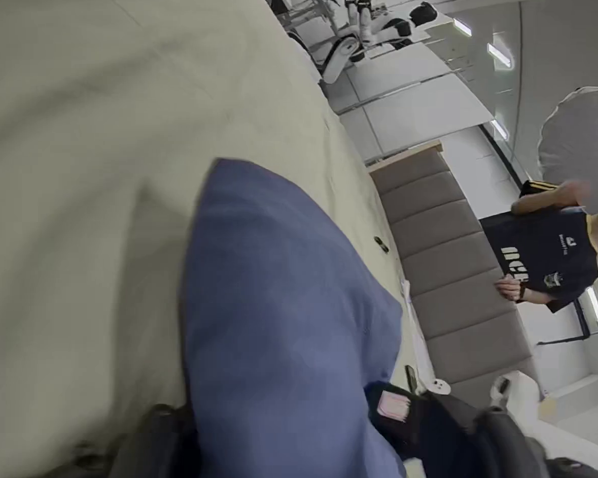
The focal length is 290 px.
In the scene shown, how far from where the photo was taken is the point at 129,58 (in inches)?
4.31

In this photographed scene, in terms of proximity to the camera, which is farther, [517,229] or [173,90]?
[517,229]

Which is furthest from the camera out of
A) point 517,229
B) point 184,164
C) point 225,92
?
point 517,229

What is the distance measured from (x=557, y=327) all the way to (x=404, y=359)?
7.01 m

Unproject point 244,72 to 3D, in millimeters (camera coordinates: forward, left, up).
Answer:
(257, 57, 167)

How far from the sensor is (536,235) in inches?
33.26

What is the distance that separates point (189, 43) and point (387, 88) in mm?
3644

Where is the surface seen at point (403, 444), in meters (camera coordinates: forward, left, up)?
(0.156, -0.070, -0.143)

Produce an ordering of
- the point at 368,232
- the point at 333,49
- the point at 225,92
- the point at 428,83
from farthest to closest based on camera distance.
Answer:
the point at 428,83 → the point at 333,49 → the point at 368,232 → the point at 225,92

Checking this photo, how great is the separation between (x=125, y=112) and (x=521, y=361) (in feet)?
3.40

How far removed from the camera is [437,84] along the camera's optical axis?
9.255 feet

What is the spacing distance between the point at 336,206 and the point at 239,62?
226 mm

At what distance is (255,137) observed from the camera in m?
0.22

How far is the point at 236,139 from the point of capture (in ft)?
0.63

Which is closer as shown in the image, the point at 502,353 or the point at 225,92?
the point at 225,92

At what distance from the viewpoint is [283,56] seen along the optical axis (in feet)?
1.61

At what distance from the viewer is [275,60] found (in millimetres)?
413

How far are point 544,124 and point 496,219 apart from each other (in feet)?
2.47

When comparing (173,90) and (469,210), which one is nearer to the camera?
(173,90)

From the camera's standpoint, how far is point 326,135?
56.9 centimetres

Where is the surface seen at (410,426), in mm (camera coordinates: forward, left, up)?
(159, -75, -128)

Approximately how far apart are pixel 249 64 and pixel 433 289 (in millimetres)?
894

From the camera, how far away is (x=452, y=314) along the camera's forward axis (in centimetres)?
83.9
